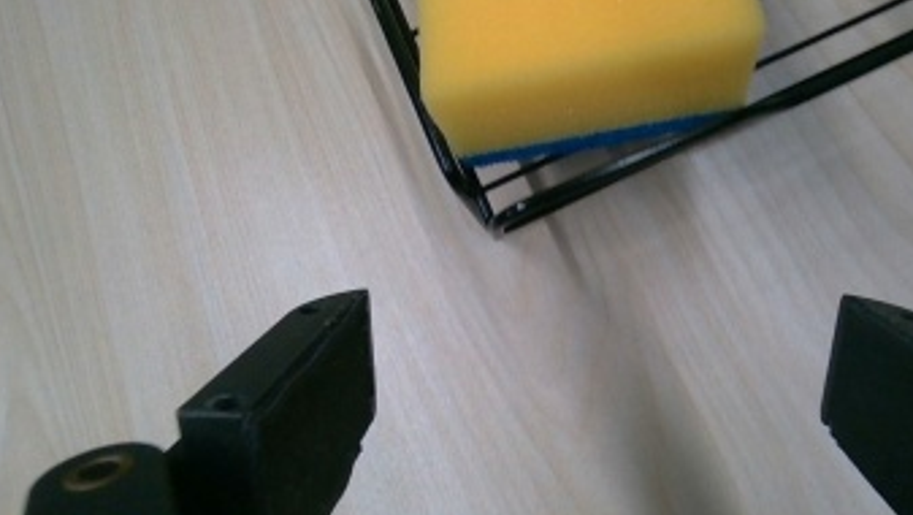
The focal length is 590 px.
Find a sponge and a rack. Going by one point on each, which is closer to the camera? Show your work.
Sponge: at (591, 50), depth ≈ 11.9 cm
Rack: at (516, 191), depth ≈ 18.8 cm
Comparison: 11.9 < 18.8
Closer: sponge
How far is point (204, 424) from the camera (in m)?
0.061
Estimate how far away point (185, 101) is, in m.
0.216
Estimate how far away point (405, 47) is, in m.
0.161
